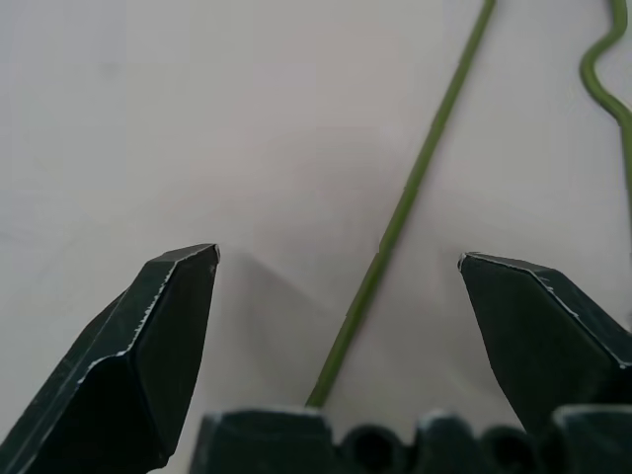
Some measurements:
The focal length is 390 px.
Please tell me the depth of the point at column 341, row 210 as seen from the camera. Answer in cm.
11.5
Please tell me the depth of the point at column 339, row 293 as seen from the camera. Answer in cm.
10.9
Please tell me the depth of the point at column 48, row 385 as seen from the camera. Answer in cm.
5.4
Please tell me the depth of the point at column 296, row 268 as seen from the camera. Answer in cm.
11.1
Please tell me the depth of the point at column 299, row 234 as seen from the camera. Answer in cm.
11.3
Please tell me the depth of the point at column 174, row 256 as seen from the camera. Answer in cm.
8.2
